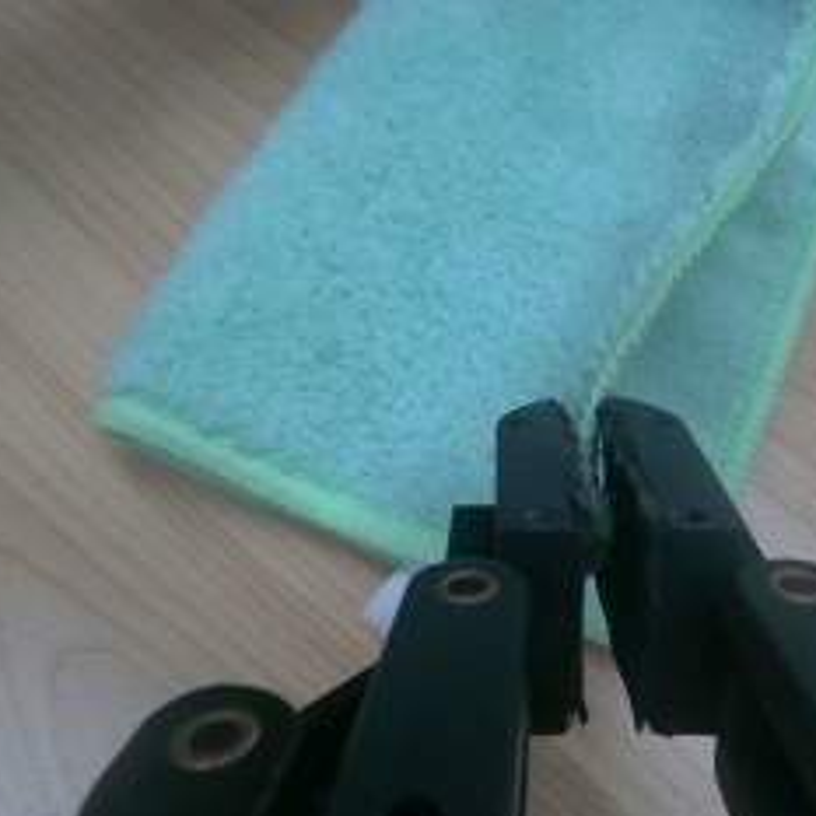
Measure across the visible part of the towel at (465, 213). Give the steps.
True size ≈ 13.2 cm
Endpoints: (264, 141), (798, 333)
Apparent size = sqrt((798 - 264)^2 + (333 - 141)^2) = 567 px
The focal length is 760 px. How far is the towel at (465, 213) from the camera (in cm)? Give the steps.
Depth = focal length * true size / apparent size = 760 * 13.2 / 567 = 17.7 cm
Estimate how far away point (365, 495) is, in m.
0.15
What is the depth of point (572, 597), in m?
0.08
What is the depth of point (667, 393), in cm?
15.0
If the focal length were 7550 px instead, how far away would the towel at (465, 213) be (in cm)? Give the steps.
Depth = focal length * true size / apparent size = 7550 * 13.2 / 567 = 175.8 cm
